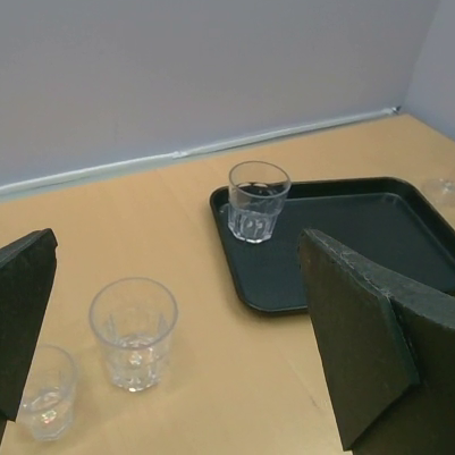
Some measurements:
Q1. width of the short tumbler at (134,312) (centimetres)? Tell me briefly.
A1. For the short tumbler at (134,312), the width is 7.5 centimetres.

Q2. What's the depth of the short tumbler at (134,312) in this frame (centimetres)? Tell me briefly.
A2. The camera is separated from the short tumbler at (134,312) by 46.8 centimetres.

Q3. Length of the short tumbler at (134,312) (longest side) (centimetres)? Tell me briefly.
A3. Judging from the image, the short tumbler at (134,312) is about 11.3 centimetres long.

